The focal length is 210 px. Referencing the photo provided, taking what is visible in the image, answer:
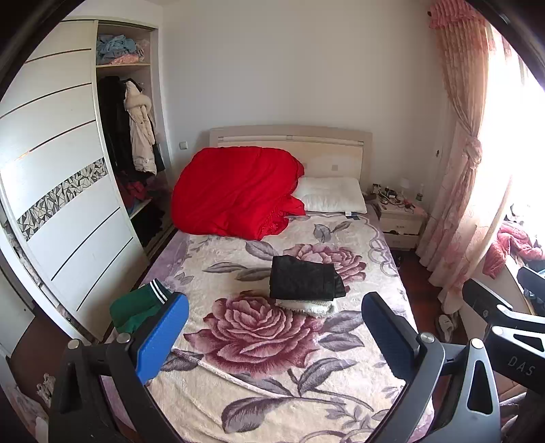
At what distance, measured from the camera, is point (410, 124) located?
1581 mm

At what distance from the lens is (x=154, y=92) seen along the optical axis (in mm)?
1720

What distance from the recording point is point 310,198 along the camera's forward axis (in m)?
1.75

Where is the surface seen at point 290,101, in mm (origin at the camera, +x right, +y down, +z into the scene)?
(155, -1204, 1684)

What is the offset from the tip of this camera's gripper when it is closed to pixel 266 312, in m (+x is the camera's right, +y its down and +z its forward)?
(-0.036, 0.364, 0.850)

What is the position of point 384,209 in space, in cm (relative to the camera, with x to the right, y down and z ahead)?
(106.3, -21.1, 181.4)

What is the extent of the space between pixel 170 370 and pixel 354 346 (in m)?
0.83

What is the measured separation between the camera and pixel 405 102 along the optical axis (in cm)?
145.6

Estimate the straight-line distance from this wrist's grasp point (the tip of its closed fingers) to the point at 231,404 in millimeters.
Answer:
801

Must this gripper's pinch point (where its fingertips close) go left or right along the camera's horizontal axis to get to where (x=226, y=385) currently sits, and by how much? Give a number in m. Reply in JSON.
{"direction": "left", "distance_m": 0.191}

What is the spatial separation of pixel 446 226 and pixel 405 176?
0.76 m

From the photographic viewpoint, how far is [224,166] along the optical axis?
1.60 m

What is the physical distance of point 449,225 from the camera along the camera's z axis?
1354 millimetres

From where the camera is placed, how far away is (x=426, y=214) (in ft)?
5.71

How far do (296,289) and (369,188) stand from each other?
158.1cm

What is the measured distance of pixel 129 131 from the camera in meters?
1.66

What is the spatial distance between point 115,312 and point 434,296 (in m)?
2.48

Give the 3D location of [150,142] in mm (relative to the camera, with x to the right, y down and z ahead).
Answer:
(-1340, -960, 1839)

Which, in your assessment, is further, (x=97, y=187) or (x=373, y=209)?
(x=373, y=209)

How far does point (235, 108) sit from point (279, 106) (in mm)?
442

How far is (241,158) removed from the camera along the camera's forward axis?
1.62 m

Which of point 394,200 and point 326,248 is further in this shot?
point 394,200

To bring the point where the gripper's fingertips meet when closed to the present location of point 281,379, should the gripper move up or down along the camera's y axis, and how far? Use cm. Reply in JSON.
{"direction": "down", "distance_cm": 55.9}

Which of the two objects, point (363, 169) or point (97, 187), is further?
point (363, 169)

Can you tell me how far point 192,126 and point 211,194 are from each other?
110.1 centimetres
